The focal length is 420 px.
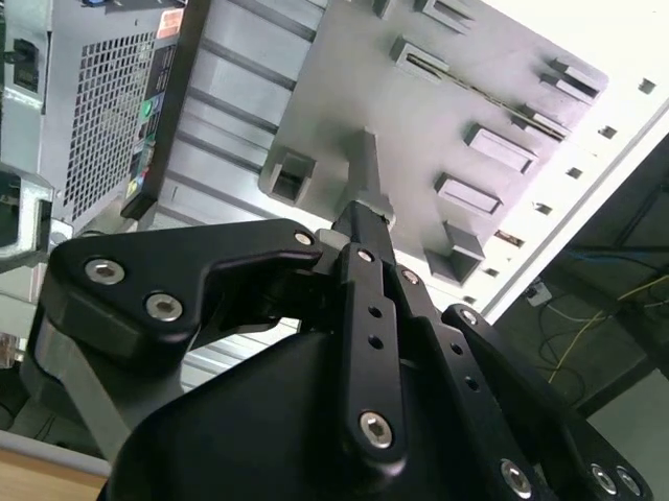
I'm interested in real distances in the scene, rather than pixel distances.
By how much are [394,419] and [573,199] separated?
37.5cm

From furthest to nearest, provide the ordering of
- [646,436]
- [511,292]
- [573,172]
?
[646,436] > [511,292] > [573,172]

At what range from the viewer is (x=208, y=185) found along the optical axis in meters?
0.379

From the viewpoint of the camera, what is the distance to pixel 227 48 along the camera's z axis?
1.038 ft

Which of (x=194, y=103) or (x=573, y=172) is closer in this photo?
(x=194, y=103)

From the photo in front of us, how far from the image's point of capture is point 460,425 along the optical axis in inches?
2.95

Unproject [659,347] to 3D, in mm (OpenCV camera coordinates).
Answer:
(952, 291, 1195)

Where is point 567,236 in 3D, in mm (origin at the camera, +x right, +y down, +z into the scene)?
(223, -10, 392)

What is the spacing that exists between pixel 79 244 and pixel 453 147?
31.6 centimetres

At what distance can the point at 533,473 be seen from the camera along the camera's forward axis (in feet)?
0.228

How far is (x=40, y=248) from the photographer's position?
0.236m

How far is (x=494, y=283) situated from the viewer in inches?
16.75

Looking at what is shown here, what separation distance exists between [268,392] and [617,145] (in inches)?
15.26

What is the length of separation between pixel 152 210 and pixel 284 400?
0.339 meters

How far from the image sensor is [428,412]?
0.083 metres

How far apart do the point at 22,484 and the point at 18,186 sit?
927 millimetres

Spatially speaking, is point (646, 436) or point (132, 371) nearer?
point (132, 371)

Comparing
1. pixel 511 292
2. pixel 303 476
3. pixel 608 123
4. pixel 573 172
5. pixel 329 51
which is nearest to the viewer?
pixel 303 476

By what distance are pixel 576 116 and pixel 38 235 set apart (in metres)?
0.385

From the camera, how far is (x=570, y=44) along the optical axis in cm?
30.7

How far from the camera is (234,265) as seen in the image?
3.72 inches

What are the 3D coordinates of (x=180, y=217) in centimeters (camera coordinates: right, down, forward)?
(-14.7, -2.9, 39.9)

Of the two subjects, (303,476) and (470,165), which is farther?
(470,165)
